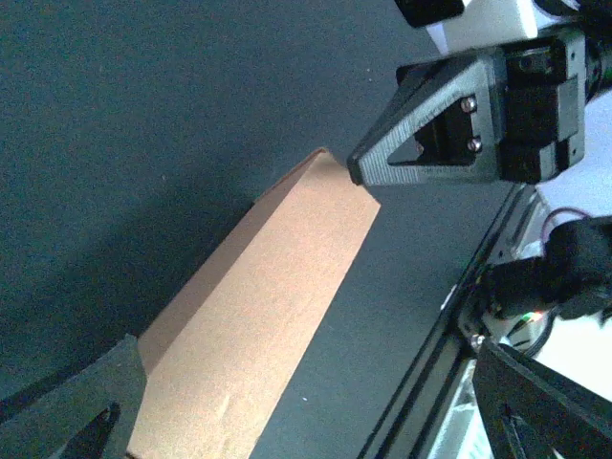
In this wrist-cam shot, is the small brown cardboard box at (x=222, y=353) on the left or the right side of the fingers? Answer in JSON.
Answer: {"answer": "left"}
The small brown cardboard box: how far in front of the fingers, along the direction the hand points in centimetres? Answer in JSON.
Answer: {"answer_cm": 4.5}
